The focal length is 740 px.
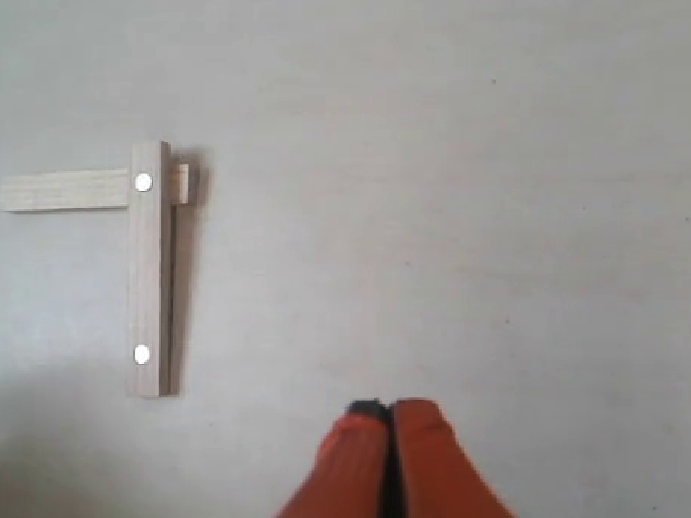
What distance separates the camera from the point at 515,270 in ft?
0.872

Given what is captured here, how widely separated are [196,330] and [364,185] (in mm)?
95

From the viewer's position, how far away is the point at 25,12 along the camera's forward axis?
0.397 meters

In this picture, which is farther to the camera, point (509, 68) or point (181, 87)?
point (181, 87)

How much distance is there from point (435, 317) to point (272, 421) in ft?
0.260

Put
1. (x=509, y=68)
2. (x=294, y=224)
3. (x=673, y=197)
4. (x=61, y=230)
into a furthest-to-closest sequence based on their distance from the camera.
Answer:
(x=61, y=230) → (x=294, y=224) → (x=509, y=68) → (x=673, y=197)

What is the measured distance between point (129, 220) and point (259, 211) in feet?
0.191

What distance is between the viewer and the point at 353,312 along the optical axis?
0.956 ft

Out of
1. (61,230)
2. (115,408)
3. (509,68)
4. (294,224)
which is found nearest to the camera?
(509,68)

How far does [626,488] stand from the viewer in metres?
0.239

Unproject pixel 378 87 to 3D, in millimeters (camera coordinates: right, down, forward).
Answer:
(13, -70, 302)

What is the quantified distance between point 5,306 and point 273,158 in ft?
0.507

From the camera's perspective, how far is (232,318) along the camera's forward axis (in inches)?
12.40

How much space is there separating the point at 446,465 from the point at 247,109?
0.844ft

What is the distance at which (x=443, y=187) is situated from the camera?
0.283m

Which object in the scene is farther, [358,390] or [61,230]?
[61,230]

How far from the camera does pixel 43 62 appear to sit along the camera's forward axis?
1.265 feet

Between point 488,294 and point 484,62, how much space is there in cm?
8.9

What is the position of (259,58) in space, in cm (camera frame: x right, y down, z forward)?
(-3.7, -8.8, 33.0)

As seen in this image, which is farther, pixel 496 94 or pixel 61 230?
pixel 61 230

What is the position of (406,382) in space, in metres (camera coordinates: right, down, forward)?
(0.023, 0.046, 0.278)

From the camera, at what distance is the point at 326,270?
299 millimetres

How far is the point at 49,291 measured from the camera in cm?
35.9
